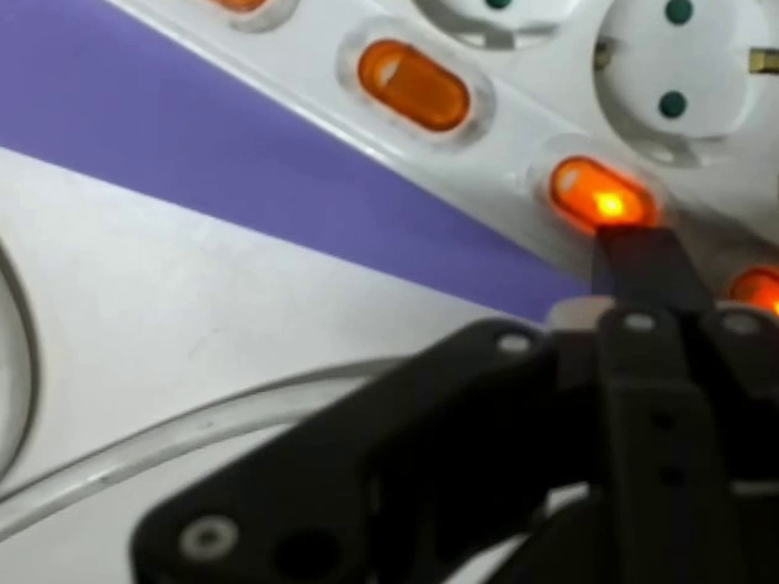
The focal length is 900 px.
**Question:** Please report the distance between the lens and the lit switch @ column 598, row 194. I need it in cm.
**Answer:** 17.2

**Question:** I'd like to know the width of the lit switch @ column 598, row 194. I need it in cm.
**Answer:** 1.2

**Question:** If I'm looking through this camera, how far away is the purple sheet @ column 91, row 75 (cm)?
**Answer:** 20.3

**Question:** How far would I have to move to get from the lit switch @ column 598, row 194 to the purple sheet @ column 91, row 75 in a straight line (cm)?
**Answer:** 11.7

